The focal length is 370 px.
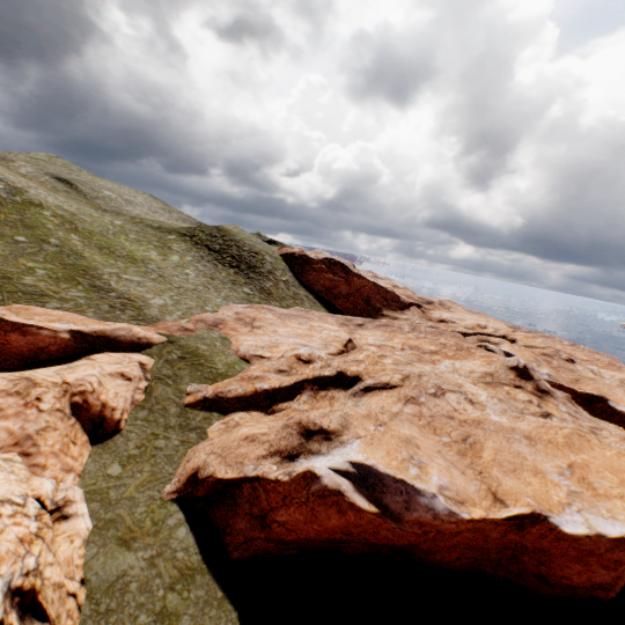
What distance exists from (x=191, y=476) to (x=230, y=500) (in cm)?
247

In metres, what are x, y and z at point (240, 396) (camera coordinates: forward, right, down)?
(26.55, -5.05, 5.86)

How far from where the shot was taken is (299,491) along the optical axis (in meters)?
16.8

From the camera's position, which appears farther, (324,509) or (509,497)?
(509,497)

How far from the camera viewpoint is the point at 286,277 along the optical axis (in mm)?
58476

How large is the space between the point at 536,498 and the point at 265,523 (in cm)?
1385

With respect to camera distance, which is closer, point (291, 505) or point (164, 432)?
point (291, 505)

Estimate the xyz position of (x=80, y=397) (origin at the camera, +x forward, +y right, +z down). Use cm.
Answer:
(2066, -1245, 454)

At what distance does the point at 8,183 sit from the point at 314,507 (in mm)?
50792

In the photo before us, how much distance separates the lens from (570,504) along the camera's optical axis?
64.5 feet

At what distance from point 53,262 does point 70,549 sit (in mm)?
27344

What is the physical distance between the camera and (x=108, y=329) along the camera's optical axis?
2686 cm

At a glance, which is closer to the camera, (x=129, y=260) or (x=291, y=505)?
(x=291, y=505)

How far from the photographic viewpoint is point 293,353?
32086mm

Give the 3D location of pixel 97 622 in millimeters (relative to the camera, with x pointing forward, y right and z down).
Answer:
(14313, -7785, 11240)

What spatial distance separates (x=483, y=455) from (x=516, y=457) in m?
2.18

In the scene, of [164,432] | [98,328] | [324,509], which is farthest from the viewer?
[98,328]

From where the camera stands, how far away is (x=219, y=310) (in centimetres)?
4064

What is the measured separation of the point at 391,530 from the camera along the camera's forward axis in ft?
57.2

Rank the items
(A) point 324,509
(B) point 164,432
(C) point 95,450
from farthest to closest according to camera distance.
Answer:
(B) point 164,432 → (C) point 95,450 → (A) point 324,509

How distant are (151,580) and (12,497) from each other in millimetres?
6419

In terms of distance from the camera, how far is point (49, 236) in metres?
38.2

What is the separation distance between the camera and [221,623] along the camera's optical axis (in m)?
15.5
